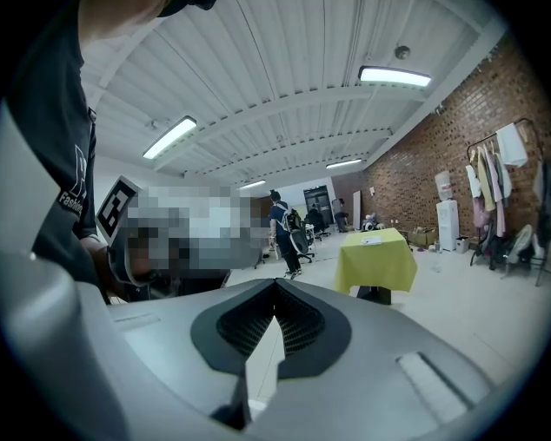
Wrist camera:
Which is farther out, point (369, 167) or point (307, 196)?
Point (307, 196)
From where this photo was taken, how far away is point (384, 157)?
303 cm
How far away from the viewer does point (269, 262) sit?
357 cm
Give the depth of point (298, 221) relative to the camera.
242 cm
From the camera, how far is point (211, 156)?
281 cm
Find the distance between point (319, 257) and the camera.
316 cm
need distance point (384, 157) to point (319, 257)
357 cm
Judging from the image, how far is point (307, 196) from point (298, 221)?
456 cm
